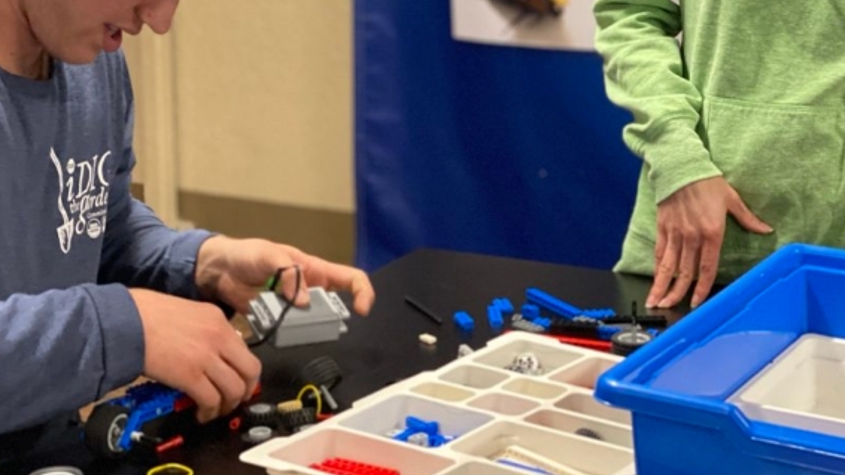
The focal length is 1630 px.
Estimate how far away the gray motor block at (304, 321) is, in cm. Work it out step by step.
Edge pixels: (245, 321), (351, 314)
Physical span ≈ 11.7 cm
Span in the image = sqrt((351 - 245)^2 + (321 - 314)^2) = 106 px
Depth = focal length * physical span / span in the image = 1630 * 11.7 / 106 = 179.9 cm
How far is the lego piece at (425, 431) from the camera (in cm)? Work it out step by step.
Edge pixels: (401, 426), (451, 439)
Physical span ≈ 4.8 cm
Span in the image = sqrt((451 - 401)^2 + (439 - 426)^2) = 52 px
Depth = focal length * physical span / span in the image = 1630 * 4.8 / 52 = 150.5 cm
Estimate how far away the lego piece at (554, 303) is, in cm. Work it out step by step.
Edge pixels: (526, 290), (578, 315)
Physical span ≈ 6.8 cm
Span in the image = sqrt((578 - 526)^2 + (315 - 290)^2) = 58 px
Depth = focal length * physical span / span in the image = 1630 * 6.8 / 58 = 191.1 cm
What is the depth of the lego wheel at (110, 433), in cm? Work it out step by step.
Edge pixels: (107, 403), (107, 457)
Physical span ≈ 5.0 cm
Span in the image = 457 - 403 = 54 px
Depth = focal length * physical span / span in the image = 1630 * 5.0 / 54 = 150.9 cm
